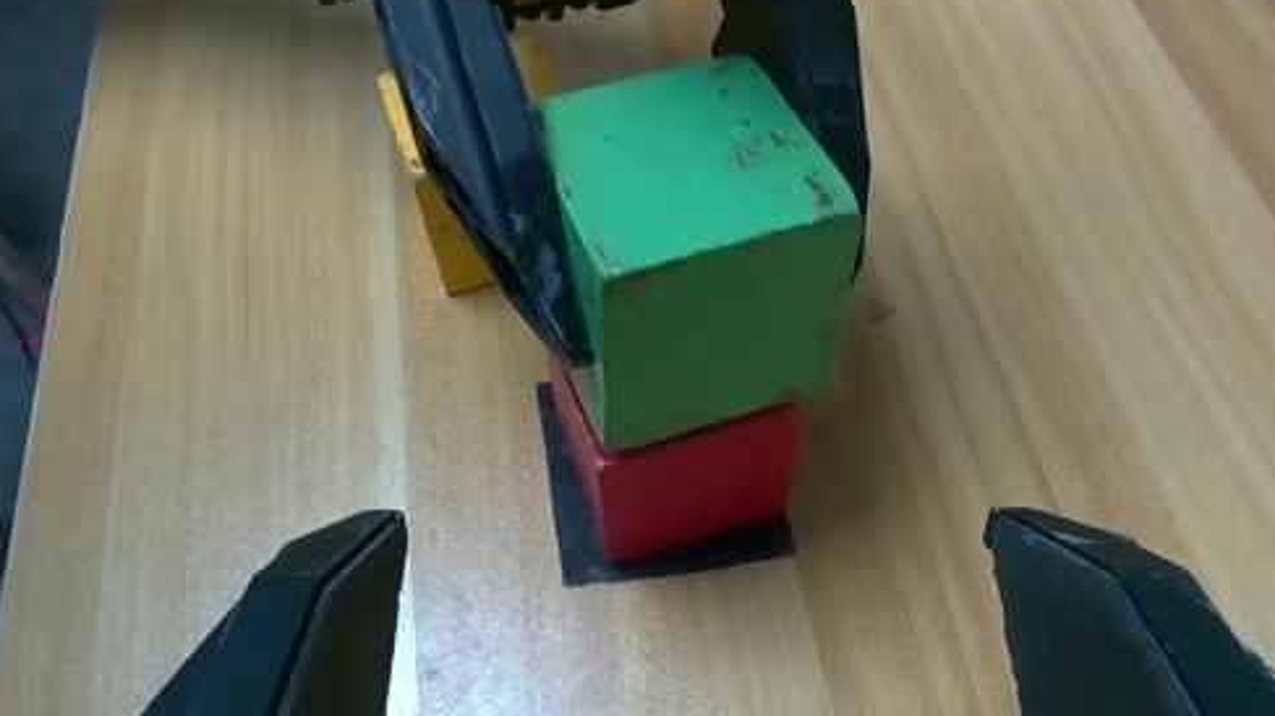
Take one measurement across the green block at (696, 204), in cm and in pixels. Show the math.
Actual span ≈ 5.6 cm
Endpoints: (666, 71), (745, 415)
Span in the image = √((745 - 666)² + (415 - 71)²) = 353 px
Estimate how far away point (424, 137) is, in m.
0.154
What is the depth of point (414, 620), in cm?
21.3
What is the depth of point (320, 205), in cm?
27.6
